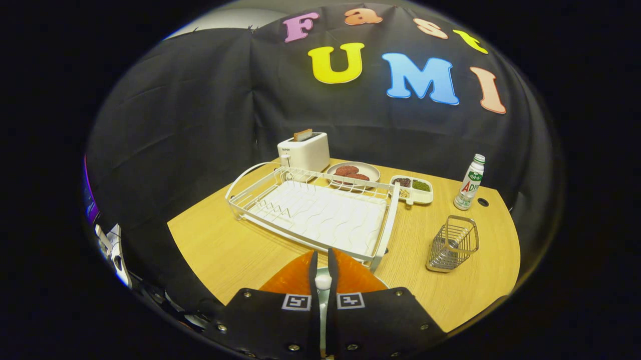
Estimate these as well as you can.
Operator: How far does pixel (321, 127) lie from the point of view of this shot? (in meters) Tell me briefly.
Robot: Somewhere near 0.82 metres.
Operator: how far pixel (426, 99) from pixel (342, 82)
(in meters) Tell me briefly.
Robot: Just about 0.41 metres.
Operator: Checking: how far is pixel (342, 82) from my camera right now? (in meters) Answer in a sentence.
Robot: The depth is 0.63 metres.
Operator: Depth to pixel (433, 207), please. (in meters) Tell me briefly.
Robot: About 0.42 metres.
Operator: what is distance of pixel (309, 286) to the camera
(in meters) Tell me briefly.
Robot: 0.08 metres.
